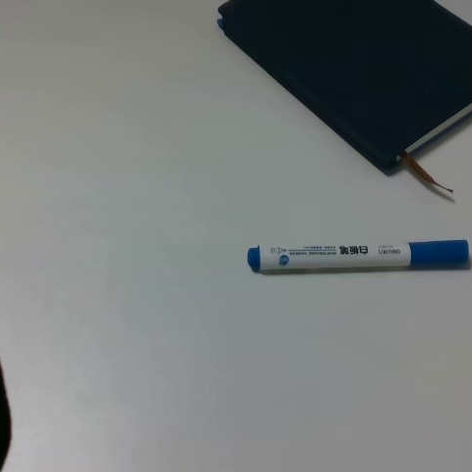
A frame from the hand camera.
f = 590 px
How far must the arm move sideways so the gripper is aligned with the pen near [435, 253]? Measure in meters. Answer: Maybe 0.13 meters right.
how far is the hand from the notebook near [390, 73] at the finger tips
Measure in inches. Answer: I'd put it at 16 inches.
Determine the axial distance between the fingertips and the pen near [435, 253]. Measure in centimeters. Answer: It's 25 centimeters.
